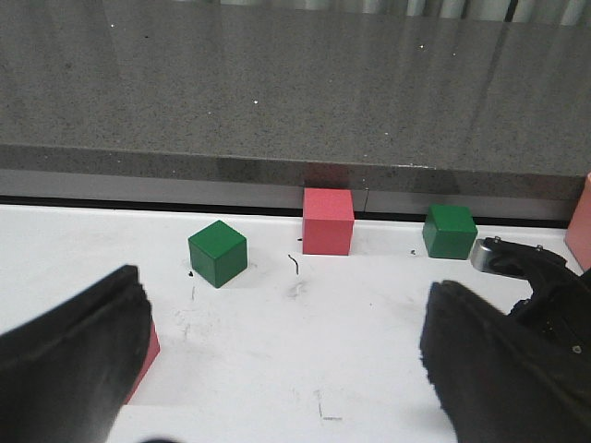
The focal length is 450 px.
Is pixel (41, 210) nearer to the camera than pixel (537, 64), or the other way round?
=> Pixel (41, 210)
